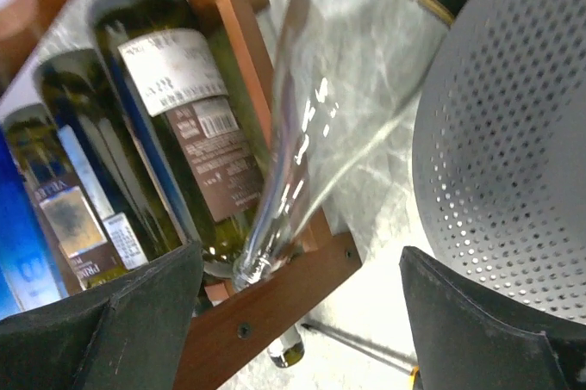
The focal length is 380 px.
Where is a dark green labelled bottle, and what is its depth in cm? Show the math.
Location: (156, 56)
Endpoints: (143, 148), (231, 109)
Apparent span = √((231 - 143)² + (148 - 109)²) = 96 px
Actual span ≈ 6.6 cm
Distance = focal length × actual span / apparent span = 380 × 6.6 / 96 = 26.1 cm
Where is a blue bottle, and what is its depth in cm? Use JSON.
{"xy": [2, 279], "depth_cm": 24.3}
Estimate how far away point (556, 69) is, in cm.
14.1
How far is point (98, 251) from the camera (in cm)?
35.3
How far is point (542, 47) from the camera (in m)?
0.14
